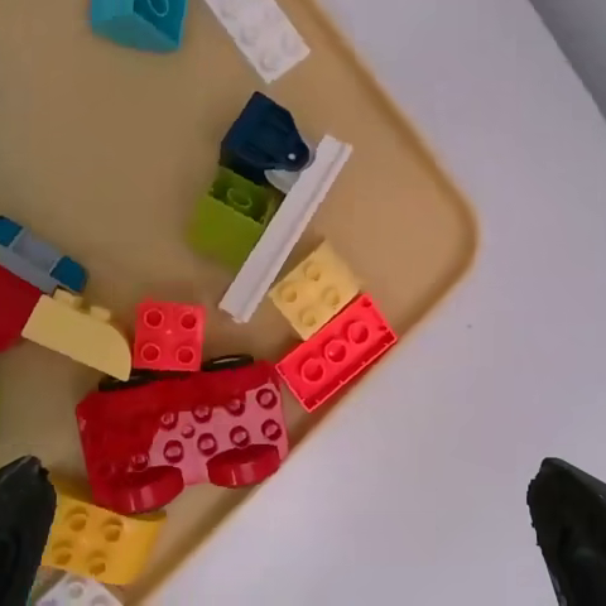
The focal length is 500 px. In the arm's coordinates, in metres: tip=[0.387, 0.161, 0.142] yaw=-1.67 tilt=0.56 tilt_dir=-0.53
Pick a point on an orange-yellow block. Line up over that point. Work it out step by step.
Orange-yellow block: at (99, 538)
Spot straight below the gripper: (209, 396)
Error right in the picture ≈ -0.051 m
Error up in the picture ≈ -0.065 m
Picture right, in the arm's axes = (cos(yaw), sin(yaw)) = (cos(-1.67), sin(-1.67)) = (-0.099, -0.995)
Picture up, in the arm's axes = (-sin(yaw), cos(yaw)) = (0.995, -0.099)
Move = error right × picture right + error up × picture up = -0.051 × (-0.099, -0.995) + (-0.065) × (0.995, -0.099) = (-0.060, 0.057) m
Goal = tip + move = (0.387, 0.161) + (-0.060, 0.057) = (0.327, 0.218) m
Length of the move = √((-0.060)² + 0.057²) = 0.083 m
Lined up before moving (within 0.02 m)? 0.083 ≥ 0.02, so no
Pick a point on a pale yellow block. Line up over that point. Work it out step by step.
Pale yellow block: at (316, 289)
Spot straight below the gripper: (209, 396)
Error right in the picture ≈ 0.054 m
Error up in the picture ≈ 0.052 m
Picture right, in the arm's axes = (cos(yaw), sin(yaw)) = (cos(-1.67), sin(-1.67)) = (-0.099, -0.995)
Picture up, in the arm's axes = (-sin(yaw), cos(yaw)) = (0.995, -0.099)
Move = error right × picture right + error up × picture up = 0.054 × (-0.099, -0.995) + 0.052 × (0.995, -0.099) = (0.046, -0.059) m
Goal = tip + move = (0.387, 0.161) + (0.046, -0.059) = (0.433, 0.102) m
Length of the move = √(0.046² + (-0.059)²) = 0.075 m
Lined up before moving (within 0.02 m)? 0.075 ≥ 0.02, so no
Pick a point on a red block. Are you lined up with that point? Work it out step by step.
Red block: at (336, 351)
Spot straight below the gripper: (209, 396)
Error right in the picture ≈ 0.068 m
Error up in the picture ≈ 0.020 m
Picture right, in the arm's axes = (cos(yaw), sin(yaw)) = (cos(-1.67), sin(-1.67)) = (-0.099, -0.995)
Picture up, in the arm's axes = (-sin(yaw), cos(yaw)) = (0.995, -0.099)
Move = error right × picture right + error up × picture up = 0.068 × (-0.099, -0.995) + 0.020 × (0.995, -0.099) = (0.013, -0.070) m
Goal = tip + move = (0.387, 0.161) + (0.013, -0.070) = (0.400, 0.091) m
Length of the move = √(0.013² + (-0.070)²) = 0.071 m
Lined up (within 0.02 m)? 0.071 ≥ 0.02, so no
